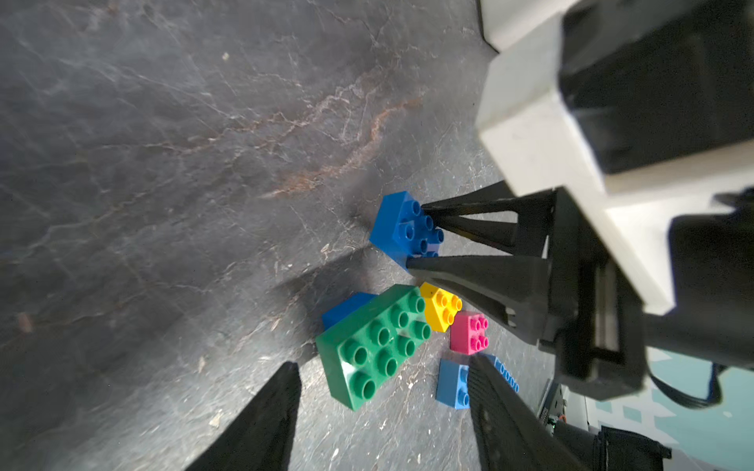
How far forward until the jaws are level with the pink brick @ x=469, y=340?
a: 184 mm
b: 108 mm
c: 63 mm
b
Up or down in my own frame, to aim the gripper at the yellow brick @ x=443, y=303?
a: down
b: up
a
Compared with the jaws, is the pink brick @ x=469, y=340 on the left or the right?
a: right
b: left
a
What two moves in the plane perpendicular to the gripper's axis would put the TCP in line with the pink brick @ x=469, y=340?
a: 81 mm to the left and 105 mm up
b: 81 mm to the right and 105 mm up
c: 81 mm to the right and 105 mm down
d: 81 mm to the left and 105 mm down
c
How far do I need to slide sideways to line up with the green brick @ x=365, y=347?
7 mm to the left
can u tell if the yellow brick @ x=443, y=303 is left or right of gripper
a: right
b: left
a
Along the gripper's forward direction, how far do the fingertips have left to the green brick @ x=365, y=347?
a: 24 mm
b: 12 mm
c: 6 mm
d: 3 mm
a
